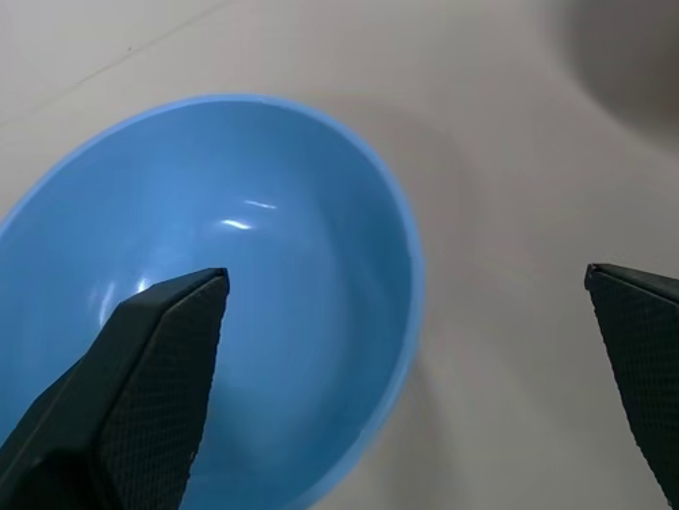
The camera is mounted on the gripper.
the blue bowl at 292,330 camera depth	194mm.
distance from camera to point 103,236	201mm.
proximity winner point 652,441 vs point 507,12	Point 652,441.
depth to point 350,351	183mm.
